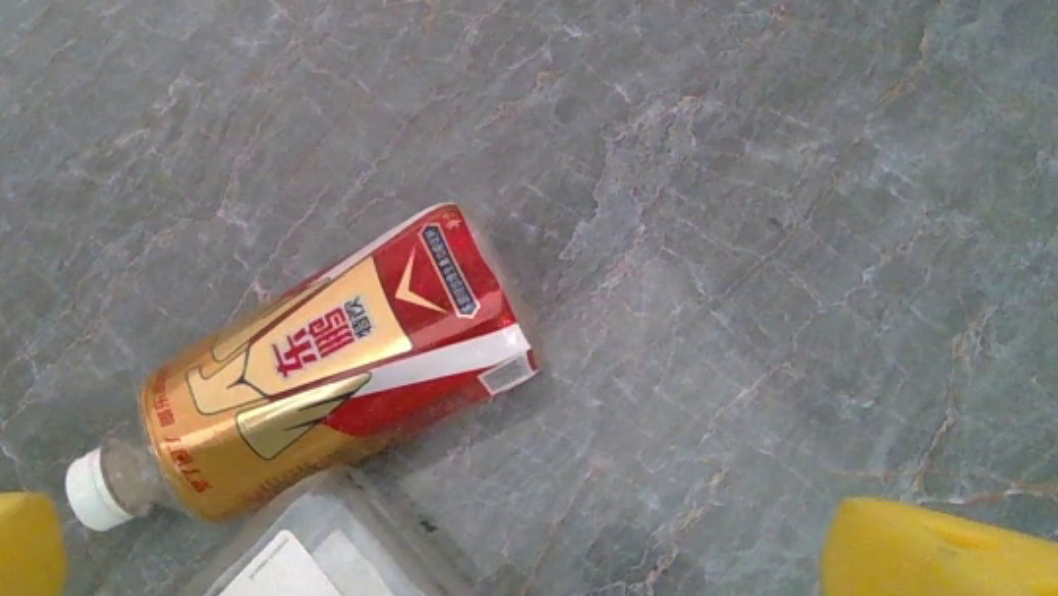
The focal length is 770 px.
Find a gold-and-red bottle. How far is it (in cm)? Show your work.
Position in the image: (404, 337)
Endpoints: (70, 498), (502, 282)
Apparent size = √((502 − 70)² + (498 − 282)²) = 483 px
Real size ≈ 18.0 cm
Depth = focal length × real size ÷ apparent size = 770 × 18.0 ÷ 483 = 28.7 cm
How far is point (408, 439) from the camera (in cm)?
31.3
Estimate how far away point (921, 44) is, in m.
0.332
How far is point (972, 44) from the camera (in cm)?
32.7
